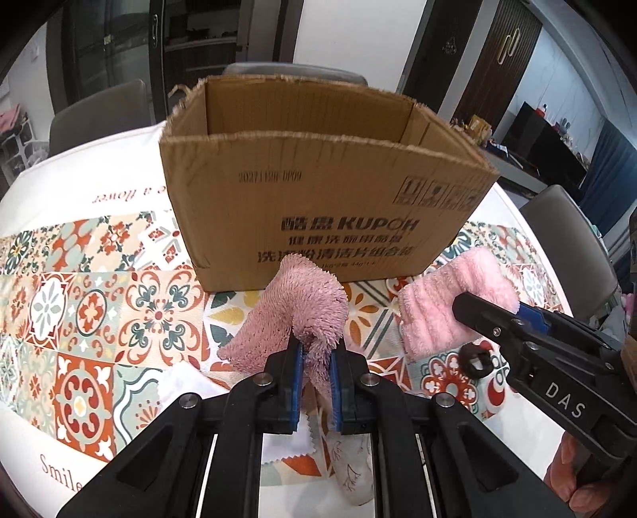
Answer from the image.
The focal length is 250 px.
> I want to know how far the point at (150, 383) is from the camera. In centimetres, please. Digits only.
15.5
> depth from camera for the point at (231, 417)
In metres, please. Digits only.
0.057
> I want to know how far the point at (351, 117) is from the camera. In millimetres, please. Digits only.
224
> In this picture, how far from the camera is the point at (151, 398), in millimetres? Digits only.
148
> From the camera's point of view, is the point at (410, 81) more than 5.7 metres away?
No.
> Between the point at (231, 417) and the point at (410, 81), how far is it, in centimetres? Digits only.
371.5
